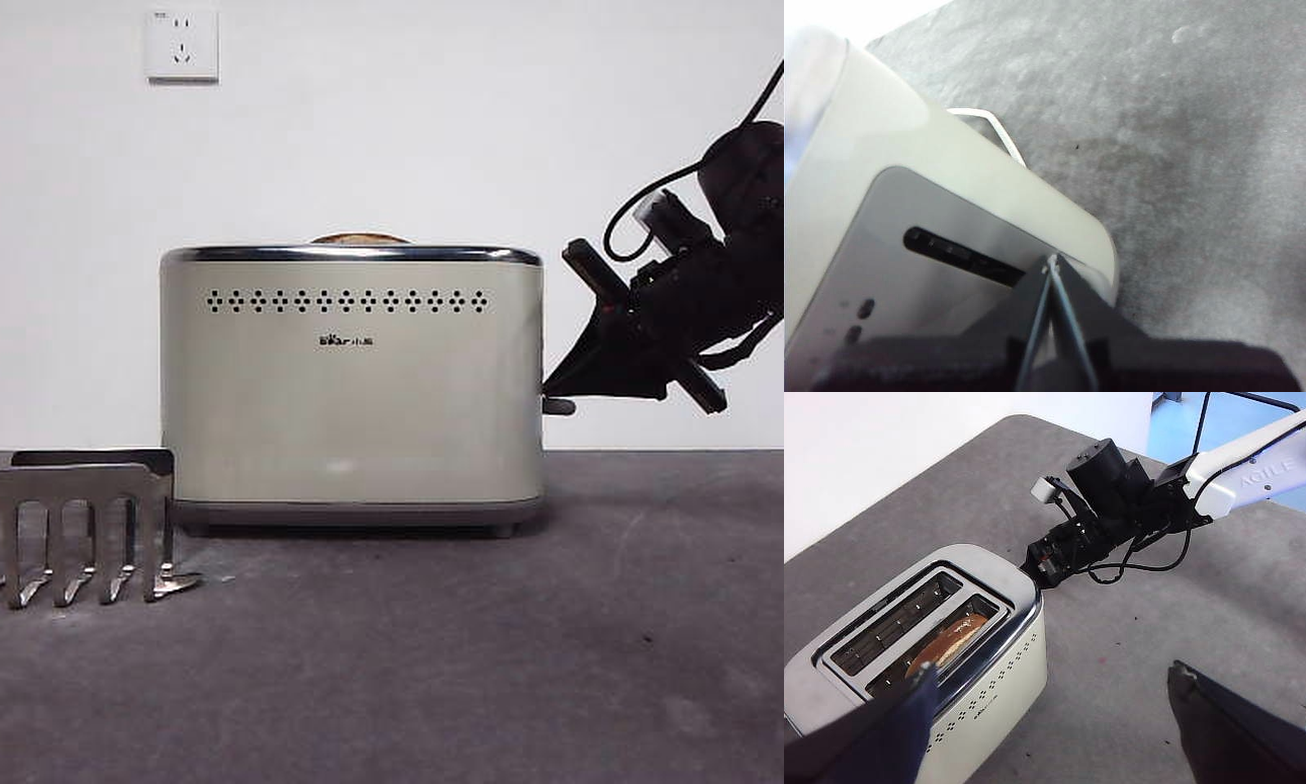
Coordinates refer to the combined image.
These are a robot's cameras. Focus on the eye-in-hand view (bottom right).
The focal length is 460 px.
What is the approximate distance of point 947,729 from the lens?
1.375 feet

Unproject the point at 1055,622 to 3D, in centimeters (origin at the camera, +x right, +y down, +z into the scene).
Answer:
(1.6, 5.1, 67.8)

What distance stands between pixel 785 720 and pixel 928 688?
578mm

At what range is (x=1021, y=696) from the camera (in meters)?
0.53

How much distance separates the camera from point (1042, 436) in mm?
1014

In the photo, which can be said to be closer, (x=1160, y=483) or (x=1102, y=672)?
(x=1160, y=483)

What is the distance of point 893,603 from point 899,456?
0.50m

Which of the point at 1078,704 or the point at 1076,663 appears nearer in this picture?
the point at 1078,704

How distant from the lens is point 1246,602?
2.243 feet

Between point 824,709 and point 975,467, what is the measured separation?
649 mm

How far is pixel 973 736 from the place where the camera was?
0.47 meters

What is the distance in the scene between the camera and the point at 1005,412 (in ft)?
3.55

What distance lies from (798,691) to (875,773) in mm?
376

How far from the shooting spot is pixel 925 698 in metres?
0.12

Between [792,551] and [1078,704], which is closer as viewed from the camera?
[1078,704]

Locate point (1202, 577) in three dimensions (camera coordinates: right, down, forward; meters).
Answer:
(0.248, -0.016, 0.721)

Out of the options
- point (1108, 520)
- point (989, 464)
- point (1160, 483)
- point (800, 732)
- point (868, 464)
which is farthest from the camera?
point (989, 464)

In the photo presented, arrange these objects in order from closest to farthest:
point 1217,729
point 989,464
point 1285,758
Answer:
point 1285,758 → point 1217,729 → point 989,464

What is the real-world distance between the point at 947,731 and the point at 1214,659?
0.38 meters

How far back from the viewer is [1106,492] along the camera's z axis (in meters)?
0.54

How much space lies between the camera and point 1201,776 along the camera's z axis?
4.34 inches

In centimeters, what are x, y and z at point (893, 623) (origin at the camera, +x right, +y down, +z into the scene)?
(-15.5, 3.6, 47.5)

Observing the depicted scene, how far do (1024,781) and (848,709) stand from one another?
0.23 meters
